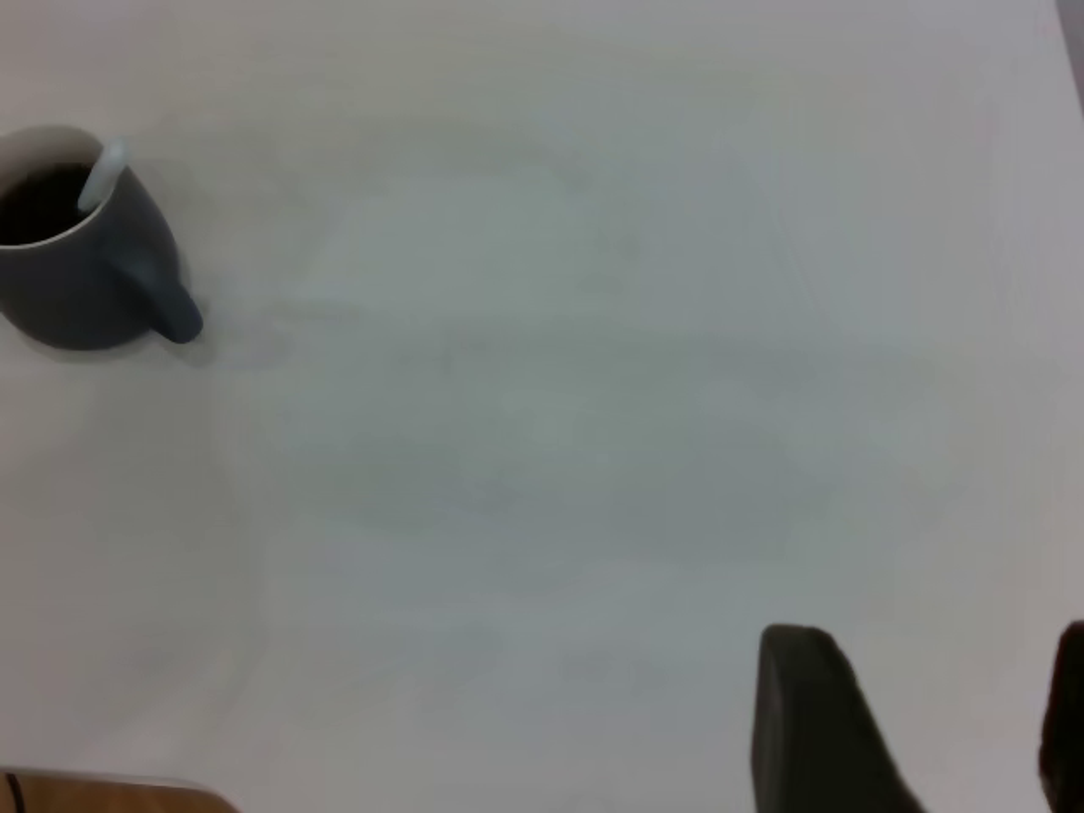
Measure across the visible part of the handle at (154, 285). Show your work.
Physical span ≈ 5.7 cm
Endpoints: (130, 249), (191, 341)
Apparent span = √((191 − 130)² + (341 − 249)²) = 110 px
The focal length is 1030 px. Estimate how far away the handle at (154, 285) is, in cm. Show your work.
Depth = focal length × physical span ÷ apparent span = 1030 × 5.7 ÷ 110 = 53.4 cm
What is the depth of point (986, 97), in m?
0.635
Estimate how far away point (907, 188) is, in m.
0.598
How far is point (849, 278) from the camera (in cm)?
56.7
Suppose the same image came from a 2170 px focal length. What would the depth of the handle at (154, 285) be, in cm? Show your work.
Depth = focal length × physical span ÷ apparent span = 2170 × 5.7 ÷ 110 = 112.4 cm
